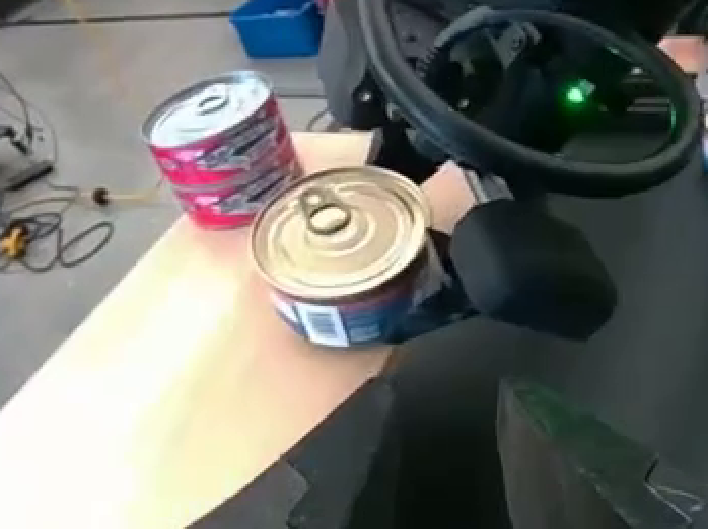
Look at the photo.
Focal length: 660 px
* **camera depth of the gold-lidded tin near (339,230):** 0.305 m
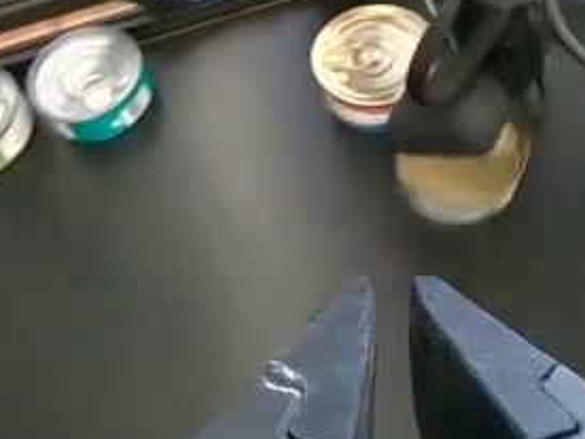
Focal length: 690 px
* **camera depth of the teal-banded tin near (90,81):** 0.510 m
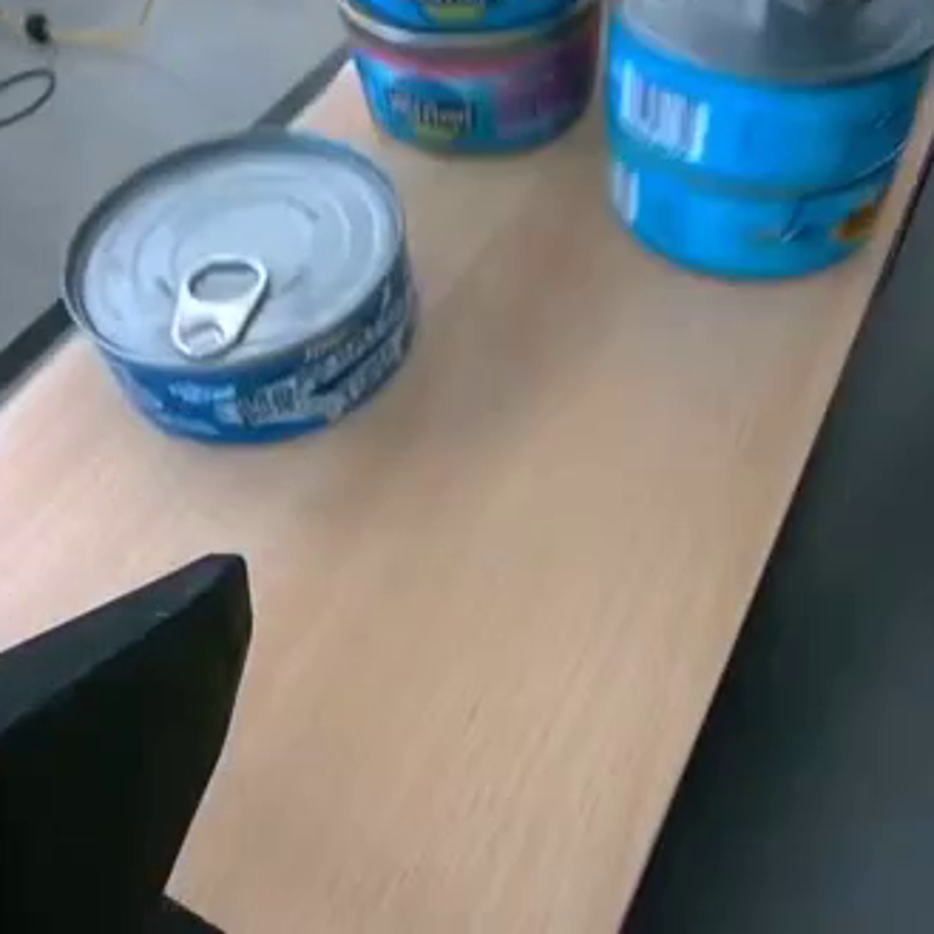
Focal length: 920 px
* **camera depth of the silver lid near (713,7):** 0.228 m
